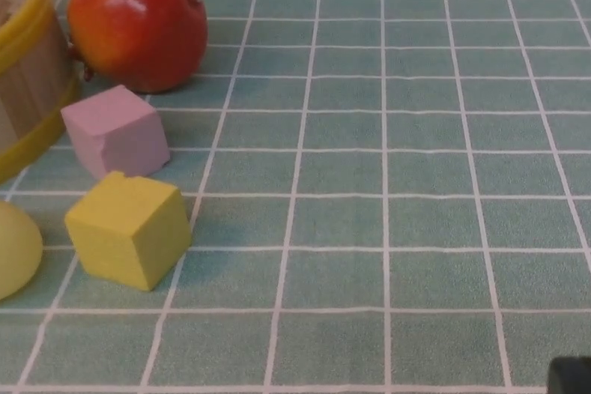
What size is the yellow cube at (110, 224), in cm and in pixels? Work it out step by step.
Actual size ≈ 5.4 cm
Endpoints: (67, 212), (189, 246)
Size in the image = √((189 - 67)² + (246 - 212)²) = 127 px
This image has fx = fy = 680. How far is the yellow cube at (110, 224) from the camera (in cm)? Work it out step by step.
Distance from the camera = focal length · actual size / size in the image = 680 · 5.4 / 127 = 28.9 cm
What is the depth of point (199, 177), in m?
0.370
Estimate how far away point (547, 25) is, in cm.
49.6
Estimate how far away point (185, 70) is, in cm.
41.4
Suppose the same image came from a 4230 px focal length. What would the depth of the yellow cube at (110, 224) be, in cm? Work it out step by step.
Distance from the camera = focal length · actual size / size in the image = 4230 · 5.4 / 127 = 179.9 cm
